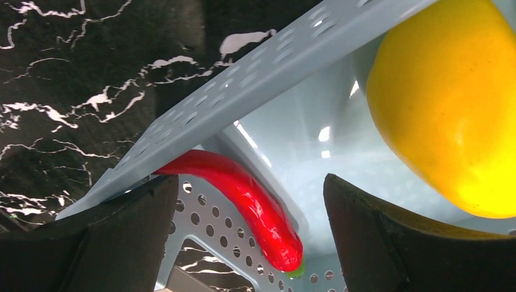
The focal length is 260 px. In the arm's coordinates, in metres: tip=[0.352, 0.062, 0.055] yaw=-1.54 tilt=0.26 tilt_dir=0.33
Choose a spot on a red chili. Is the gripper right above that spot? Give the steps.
Red chili: at (243, 194)
Spot straight below the gripper: (253, 144)
Offset right in the picture ≈ -0.004 m
Offset up in the picture ≈ -0.018 m
Picture right, in the arm's axes = (cos(yaw), sin(yaw)) = (cos(-1.54), sin(-1.54)) = (0.031, -1.000)
Picture up, in the arm's axes = (-sin(yaw), cos(yaw)) = (1.000, 0.031)
Move = offset right · picture right + offset up · picture up = -0.004 · (0.031, -1.000) + (-0.018) · (1.000, 0.031) = (-0.018, 0.003) m
New position = tip + move = (0.352, 0.062) + (-0.018, 0.003) = (0.334, 0.065) m
Distance to move = √((-0.018)² + 0.003²) = 0.018 m
Lined up (within 0.02 m)? 0.018 < 0.02, so yes
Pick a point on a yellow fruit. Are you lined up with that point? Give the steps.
Yellow fruit: at (449, 103)
Spot straight below the gripper: (253, 144)
Offset right in the picture ≈ 0.077 m
Offset up in the picture ≈ 0.059 m
Picture right, in the arm's axes = (cos(yaw), sin(yaw)) = (cos(-1.54), sin(-1.54)) = (0.031, -1.000)
Picture up, in the arm's axes = (-sin(yaw), cos(yaw)) = (1.000, 0.031)
Move = offset right · picture right + offset up · picture up = 0.077 · (0.031, -1.000) + 0.059 · (1.000, 0.031) = (0.061, -0.075) m
New position = tip + move = (0.352, 0.062) + (0.061, -0.075) = (0.413, -0.013) m
Distance to move = √(0.061² + (-0.075)²) = 0.097 m
Lined up (within 0.02 m)? 0.097 ≥ 0.02, so no
